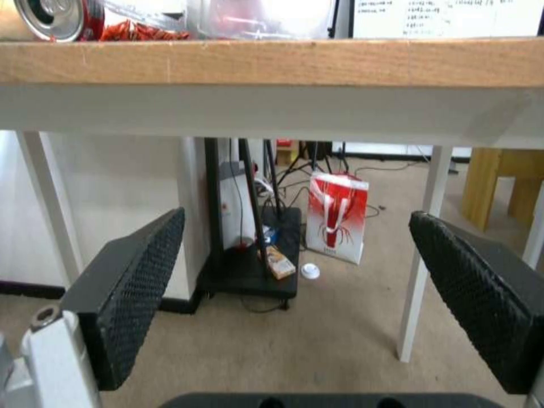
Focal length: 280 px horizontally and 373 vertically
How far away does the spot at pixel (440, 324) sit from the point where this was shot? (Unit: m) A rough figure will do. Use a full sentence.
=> The distance between the lens and the spot at pixel (440, 324) is 1.05 m.
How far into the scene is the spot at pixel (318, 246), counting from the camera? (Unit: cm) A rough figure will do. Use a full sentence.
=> Seen from the camera, the spot at pixel (318, 246) lies at a depth of 144 cm.
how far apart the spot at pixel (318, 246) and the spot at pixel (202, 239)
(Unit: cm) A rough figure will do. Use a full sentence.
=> From the spot at pixel (318, 246) to the spot at pixel (202, 239) it is 60 cm.
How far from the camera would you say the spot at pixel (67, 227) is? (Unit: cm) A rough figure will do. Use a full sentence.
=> Seen from the camera, the spot at pixel (67, 227) lies at a depth of 103 cm.
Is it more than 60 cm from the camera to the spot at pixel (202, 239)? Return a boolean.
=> true
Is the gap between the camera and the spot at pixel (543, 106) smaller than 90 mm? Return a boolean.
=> false
